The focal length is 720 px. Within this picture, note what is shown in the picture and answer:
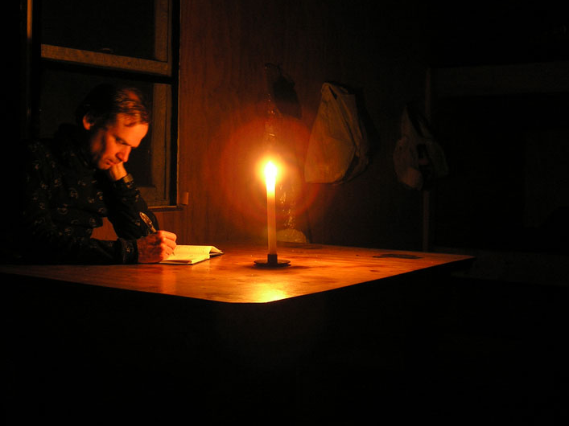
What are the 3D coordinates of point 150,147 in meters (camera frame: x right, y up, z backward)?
(-0.65, 0.32, -3.46)

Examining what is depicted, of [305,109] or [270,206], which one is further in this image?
[305,109]

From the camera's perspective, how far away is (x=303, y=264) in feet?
7.83

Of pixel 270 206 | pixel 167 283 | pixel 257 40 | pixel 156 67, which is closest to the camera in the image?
pixel 167 283

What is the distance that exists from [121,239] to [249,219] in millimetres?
1848

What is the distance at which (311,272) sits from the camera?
2.18 meters

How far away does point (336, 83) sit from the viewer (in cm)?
454

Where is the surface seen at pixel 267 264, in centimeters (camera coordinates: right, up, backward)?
(-5, -16, -229)

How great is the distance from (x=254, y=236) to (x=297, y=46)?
1246mm

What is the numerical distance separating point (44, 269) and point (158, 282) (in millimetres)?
427

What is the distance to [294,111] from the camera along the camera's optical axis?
14.6 feet

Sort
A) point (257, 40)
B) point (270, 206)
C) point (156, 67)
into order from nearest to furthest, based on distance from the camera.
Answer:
point (270, 206), point (156, 67), point (257, 40)

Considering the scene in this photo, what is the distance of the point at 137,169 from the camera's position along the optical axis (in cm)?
343

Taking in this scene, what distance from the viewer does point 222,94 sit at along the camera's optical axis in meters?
3.89

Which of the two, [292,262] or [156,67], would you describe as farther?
[156,67]

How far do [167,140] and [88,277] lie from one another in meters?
1.68

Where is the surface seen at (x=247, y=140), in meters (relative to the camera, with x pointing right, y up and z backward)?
(-0.21, 0.42, -4.09)

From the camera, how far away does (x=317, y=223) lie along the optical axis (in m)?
4.84

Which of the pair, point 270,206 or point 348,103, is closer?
point 270,206

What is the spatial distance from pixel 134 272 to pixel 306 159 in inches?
101

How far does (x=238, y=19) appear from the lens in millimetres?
3986

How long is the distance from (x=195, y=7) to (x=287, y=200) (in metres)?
1.34

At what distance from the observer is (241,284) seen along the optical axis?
6.20ft
